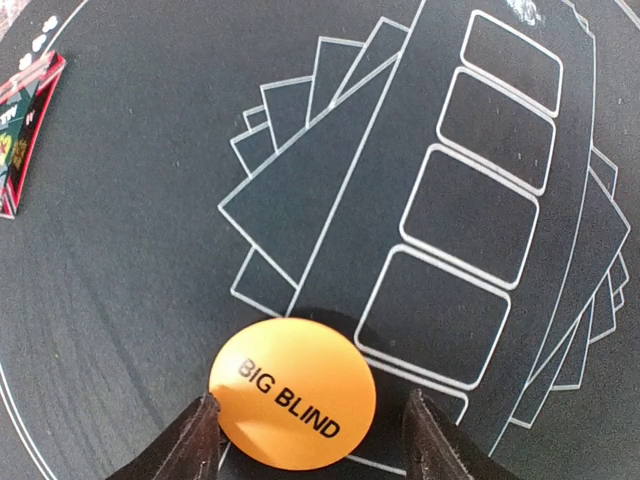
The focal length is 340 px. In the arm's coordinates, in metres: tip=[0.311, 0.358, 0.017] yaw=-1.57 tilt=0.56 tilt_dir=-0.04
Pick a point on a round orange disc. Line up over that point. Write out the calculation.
Round orange disc: at (292, 385)
Where the gripper would land: (312, 414)
Offset right in the picture ≈ -0.006 m
Offset up in the picture ≈ 0.012 m
Picture right, in the arm's axes = (cos(yaw), sin(yaw)) = (cos(-1.57), sin(-1.57)) = (0.001, -1.000)
Picture up, in the arm's axes = (-sin(yaw), cos(yaw)) = (1.000, 0.001)
Move = offset right × picture right + offset up × picture up = -0.006 × (0.001, -1.000) + 0.012 × (1.000, 0.001) = (0.012, 0.006) m
Target = tip + move = (0.311, 0.358) + (0.012, 0.006) = (0.323, 0.364) m
Distance to move = √(0.012² + 0.006²) = 0.013 m
Lined up already (within 0.02 m)? 0.013 < 0.02, so yes
